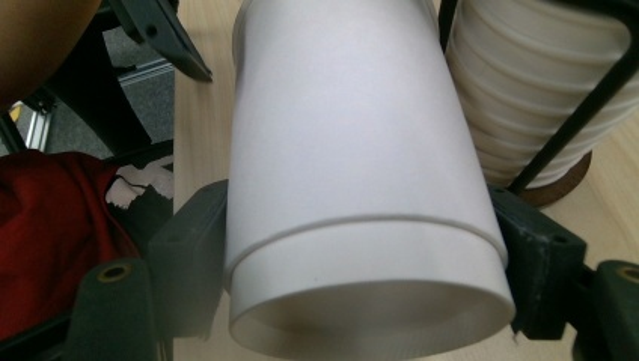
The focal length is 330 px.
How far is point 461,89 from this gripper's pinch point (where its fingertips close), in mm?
86

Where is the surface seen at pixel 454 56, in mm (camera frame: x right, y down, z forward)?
(63, -57, 151)

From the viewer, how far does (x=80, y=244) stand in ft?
0.875

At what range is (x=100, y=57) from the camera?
36.1 centimetres

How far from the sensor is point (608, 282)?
0.056 m

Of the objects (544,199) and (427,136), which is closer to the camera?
(427,136)

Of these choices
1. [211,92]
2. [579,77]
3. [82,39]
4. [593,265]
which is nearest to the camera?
[579,77]

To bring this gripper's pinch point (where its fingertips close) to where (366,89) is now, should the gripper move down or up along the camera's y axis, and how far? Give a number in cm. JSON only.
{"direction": "up", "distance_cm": 2.5}

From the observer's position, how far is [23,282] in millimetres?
219

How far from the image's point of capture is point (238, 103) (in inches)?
3.33

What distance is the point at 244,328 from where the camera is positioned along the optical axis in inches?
2.58

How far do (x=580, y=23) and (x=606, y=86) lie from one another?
2.4 cm

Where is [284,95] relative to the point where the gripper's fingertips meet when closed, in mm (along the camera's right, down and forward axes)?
(-16, -25, -41)

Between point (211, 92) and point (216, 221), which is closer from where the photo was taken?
point (216, 221)

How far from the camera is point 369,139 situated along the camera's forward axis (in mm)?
60

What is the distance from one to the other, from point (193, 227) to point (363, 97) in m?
0.043

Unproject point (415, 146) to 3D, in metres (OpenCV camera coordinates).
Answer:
(0.018, -0.006, 0.062)

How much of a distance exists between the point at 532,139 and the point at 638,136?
0.121 meters

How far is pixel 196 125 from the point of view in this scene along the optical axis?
24.7cm

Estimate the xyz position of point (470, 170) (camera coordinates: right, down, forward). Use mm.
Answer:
(31, -2, 67)

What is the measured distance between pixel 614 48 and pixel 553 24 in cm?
1.9

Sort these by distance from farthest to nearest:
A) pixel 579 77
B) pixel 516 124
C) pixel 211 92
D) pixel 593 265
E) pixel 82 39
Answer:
pixel 82 39, pixel 211 92, pixel 593 265, pixel 516 124, pixel 579 77

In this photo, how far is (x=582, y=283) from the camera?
6.3 centimetres

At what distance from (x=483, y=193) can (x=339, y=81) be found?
0.037 m

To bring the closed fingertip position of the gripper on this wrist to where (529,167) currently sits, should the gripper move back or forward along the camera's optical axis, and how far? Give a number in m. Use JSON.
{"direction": "forward", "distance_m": 0.047}

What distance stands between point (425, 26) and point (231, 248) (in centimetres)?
7.7

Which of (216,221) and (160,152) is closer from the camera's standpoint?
(216,221)
